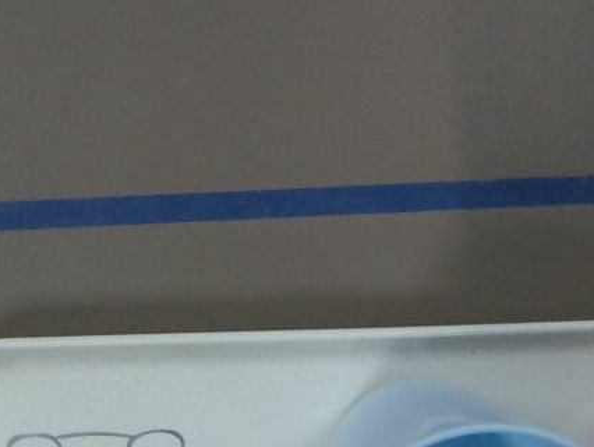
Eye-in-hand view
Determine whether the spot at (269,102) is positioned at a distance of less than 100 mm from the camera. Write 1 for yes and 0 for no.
0
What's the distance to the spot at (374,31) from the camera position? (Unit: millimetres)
Roughly 221 mm
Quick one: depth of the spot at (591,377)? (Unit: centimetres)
Roughly 23.0 cm
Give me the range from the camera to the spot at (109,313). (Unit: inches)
Roughly 8.7 in
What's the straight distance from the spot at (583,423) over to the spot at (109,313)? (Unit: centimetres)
Roughly 17.0 cm
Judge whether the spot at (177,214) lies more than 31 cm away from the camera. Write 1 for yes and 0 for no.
0
